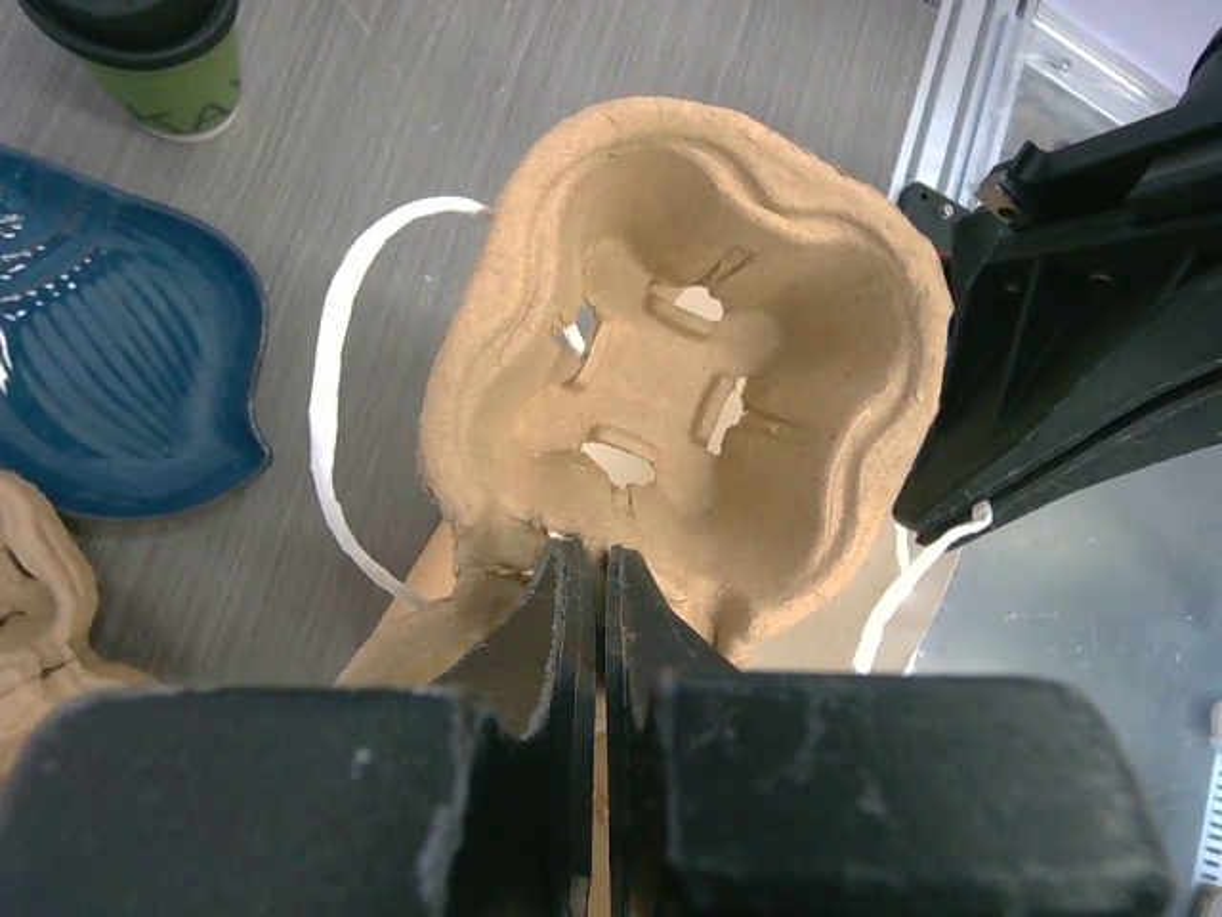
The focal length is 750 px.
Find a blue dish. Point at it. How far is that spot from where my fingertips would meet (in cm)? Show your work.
Where the fingertips would meet: pixel (595, 554), depth ≈ 14.9 cm
Blue dish: pixel (134, 310), depth ≈ 39.4 cm
Ahead = object depth − fingertip depth = 39.4 − 14.9 = 24.5 cm
Right of the fingertips ≈ -25.0 cm
Down from the fingertips ≈ -9.9 cm
Total distance = √(ahead² + right² + down²) = √(24.5² + (-25.0)² + (-9.9)²) = 36.4 cm
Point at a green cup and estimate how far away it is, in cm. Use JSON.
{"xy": [163, 56], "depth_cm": 32.0}
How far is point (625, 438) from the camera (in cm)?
20.2
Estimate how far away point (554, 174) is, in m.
0.159
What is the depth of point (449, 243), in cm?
46.4
